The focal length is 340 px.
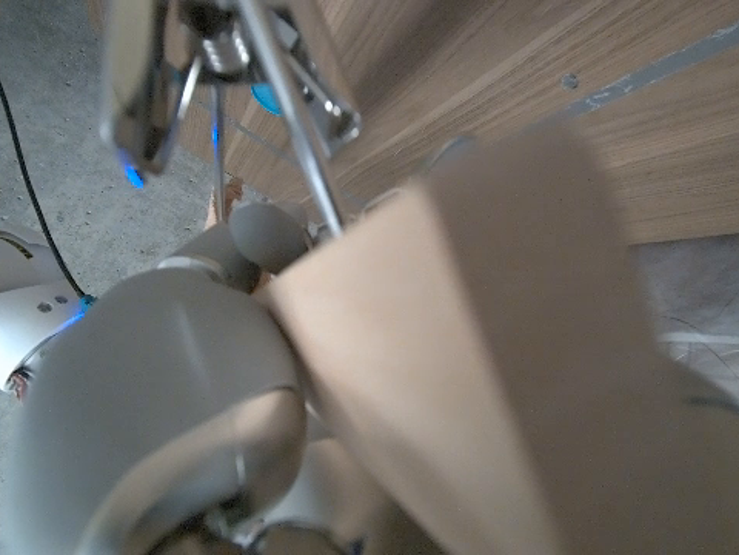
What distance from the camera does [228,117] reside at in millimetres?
560

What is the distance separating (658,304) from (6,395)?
1.042m

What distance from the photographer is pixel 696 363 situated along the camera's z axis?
419 millimetres

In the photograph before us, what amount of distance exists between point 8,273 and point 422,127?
41.8 centimetres

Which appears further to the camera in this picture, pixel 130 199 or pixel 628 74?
pixel 130 199

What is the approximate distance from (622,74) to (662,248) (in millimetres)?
299

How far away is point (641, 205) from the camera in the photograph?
0.439 metres

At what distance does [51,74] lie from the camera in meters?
0.640

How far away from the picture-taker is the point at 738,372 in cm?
38.7

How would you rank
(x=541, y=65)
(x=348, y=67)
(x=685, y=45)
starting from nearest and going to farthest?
(x=685, y=45), (x=541, y=65), (x=348, y=67)

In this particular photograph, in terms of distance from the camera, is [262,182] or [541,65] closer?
[541,65]

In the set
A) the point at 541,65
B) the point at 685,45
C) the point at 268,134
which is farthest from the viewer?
the point at 268,134

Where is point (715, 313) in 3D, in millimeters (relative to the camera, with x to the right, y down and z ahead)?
(402, 39, 424)

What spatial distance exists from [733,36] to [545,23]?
120 millimetres

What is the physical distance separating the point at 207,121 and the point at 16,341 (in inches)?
19.31

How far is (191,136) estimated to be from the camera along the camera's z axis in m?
0.684

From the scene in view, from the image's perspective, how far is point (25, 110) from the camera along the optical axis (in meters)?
0.613

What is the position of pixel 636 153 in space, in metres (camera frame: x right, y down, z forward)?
(0.273, -0.117, 0.371)

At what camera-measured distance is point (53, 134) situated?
633 millimetres

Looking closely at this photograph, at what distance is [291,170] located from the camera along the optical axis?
655 mm

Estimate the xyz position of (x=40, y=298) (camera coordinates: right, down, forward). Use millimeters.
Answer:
(-238, 14, 234)

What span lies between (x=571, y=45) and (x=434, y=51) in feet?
0.374

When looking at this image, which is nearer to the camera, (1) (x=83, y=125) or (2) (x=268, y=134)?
(2) (x=268, y=134)
